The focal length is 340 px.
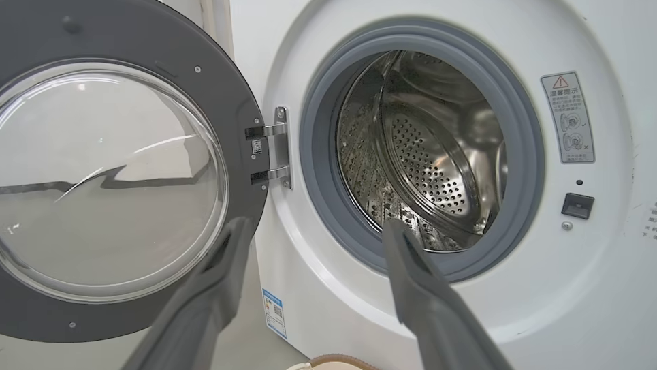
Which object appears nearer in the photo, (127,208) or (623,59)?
(623,59)

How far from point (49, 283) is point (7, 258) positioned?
56 mm

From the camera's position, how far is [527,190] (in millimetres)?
349

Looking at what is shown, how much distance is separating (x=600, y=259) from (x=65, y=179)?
0.57m

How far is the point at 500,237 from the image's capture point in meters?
0.38

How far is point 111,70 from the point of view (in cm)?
36.1

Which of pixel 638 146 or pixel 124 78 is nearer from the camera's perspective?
pixel 638 146

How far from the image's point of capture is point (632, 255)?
11.62 inches

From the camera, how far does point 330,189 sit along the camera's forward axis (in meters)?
0.57

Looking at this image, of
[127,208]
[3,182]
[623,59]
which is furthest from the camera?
[127,208]

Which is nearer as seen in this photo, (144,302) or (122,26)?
(122,26)

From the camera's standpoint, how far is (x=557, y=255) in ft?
1.15

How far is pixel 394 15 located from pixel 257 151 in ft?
0.92

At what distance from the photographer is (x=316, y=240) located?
0.58 m

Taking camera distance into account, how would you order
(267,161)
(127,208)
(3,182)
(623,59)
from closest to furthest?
(623,59) → (3,182) → (127,208) → (267,161)

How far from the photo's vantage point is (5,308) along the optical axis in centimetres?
35.9

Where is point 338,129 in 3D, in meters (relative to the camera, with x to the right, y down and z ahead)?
(0.013, -0.095, 0.566)

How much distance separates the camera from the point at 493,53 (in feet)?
1.09

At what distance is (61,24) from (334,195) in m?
0.43

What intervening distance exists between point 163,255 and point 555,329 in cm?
48.4

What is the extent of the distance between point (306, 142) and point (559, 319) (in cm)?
38.1

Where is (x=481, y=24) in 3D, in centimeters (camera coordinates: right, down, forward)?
(14.7, -15.5, 32.5)

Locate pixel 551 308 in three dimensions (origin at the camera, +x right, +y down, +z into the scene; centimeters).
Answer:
(22.9, 12.8, 36.2)
